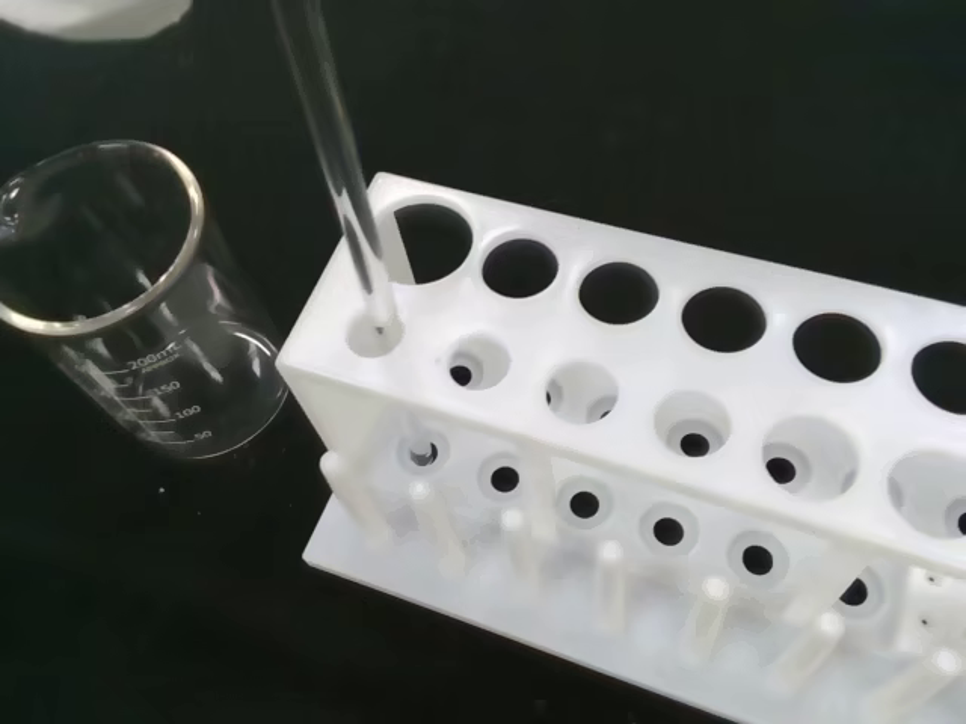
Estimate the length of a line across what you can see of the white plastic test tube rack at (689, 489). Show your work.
Real span: about 13.1 cm
Opposite edges: (591, 668), (689, 246)
Apparent span = sqrt((689 - 591)^2 + (668 - 246)^2) = 433 px
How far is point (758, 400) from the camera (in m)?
0.228
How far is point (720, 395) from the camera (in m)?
0.229
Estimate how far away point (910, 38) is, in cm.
40.0
